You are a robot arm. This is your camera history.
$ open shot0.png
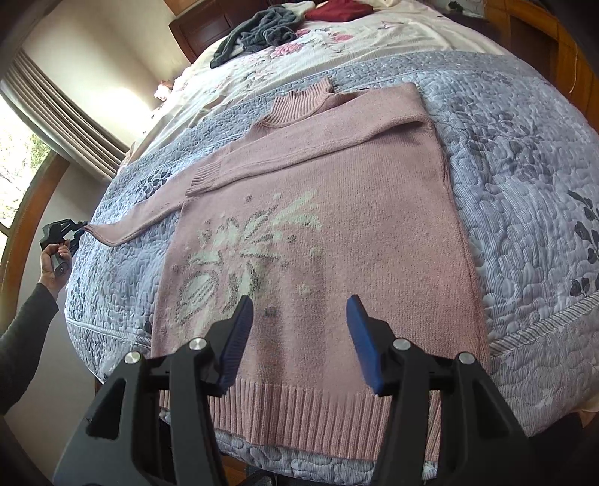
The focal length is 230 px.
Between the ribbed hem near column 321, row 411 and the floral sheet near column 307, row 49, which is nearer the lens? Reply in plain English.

The ribbed hem sits closer.

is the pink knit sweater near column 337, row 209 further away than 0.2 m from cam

Yes

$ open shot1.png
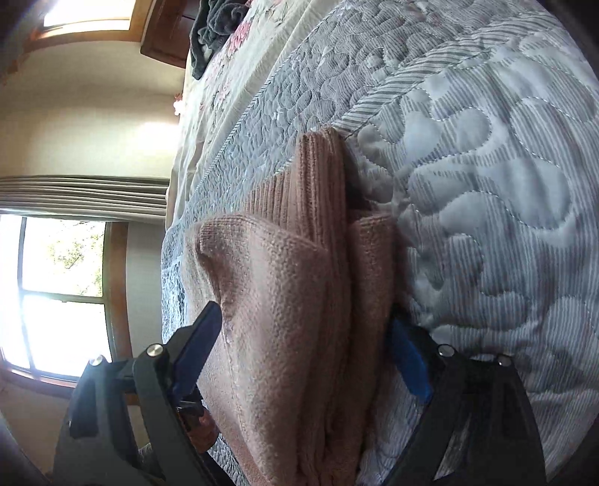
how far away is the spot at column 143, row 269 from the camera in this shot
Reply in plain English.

I'd estimate 1.408 m.

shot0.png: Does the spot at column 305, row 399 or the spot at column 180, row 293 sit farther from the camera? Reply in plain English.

That would be the spot at column 180, row 293.

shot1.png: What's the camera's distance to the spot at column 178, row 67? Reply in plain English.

About 1.281 m from the camera.

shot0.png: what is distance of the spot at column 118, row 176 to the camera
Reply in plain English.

Its depth is about 0.708 m.

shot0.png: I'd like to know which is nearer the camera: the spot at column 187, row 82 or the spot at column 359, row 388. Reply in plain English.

Going with the spot at column 359, row 388.

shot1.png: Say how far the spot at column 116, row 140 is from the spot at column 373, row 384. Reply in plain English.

Around 2.133 m, point to point.

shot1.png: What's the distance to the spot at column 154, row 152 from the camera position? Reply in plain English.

The depth is 1.466 m.

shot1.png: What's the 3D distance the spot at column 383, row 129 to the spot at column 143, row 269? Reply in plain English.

I get 1.799 m.

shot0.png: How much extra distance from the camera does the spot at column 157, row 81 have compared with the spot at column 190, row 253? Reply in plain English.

The spot at column 157, row 81 is farther by 1.165 m.

